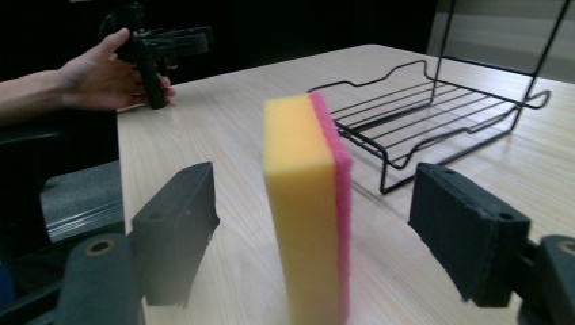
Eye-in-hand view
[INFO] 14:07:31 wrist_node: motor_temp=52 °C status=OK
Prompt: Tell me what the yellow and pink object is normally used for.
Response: Scrubbing and cleaning dishes or surfaces.

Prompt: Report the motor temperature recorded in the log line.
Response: The motor temperature recorded is 52 °C.

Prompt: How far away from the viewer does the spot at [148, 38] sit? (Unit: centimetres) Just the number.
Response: 40.6

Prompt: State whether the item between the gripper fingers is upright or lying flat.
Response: It is standing upright.

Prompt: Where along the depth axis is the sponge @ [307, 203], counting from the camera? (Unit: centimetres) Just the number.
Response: 10.8

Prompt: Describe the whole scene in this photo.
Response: A yellow and pink sponge stands on a light wood-grain table between two black gripper fingers. A black wire rack sits behind it on the right. At the upper left, a person's hand is next to a black device at the table's edge.

